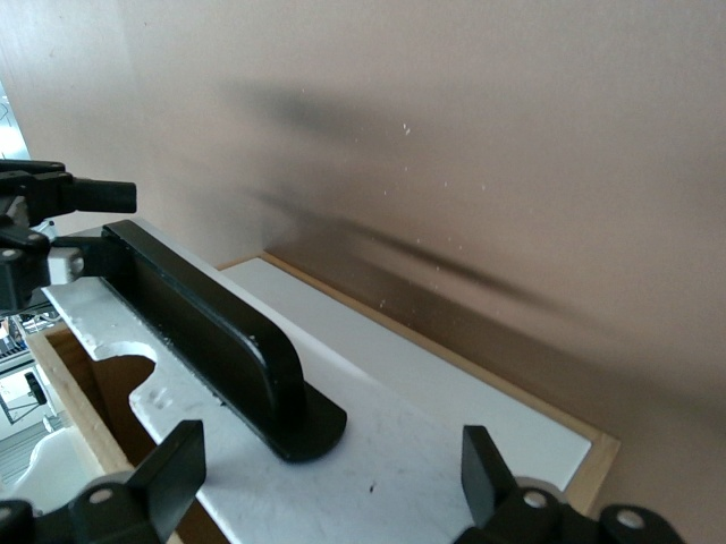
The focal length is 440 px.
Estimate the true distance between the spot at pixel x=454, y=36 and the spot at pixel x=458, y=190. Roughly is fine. ~3 inches
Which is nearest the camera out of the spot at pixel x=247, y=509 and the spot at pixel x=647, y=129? the spot at pixel x=247, y=509
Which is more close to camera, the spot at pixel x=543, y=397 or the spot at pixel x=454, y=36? the spot at pixel x=454, y=36
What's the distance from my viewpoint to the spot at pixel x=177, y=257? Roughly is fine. ~8 inches
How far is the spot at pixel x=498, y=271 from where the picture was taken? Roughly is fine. ~10 inches
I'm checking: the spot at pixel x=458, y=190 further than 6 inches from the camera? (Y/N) Y
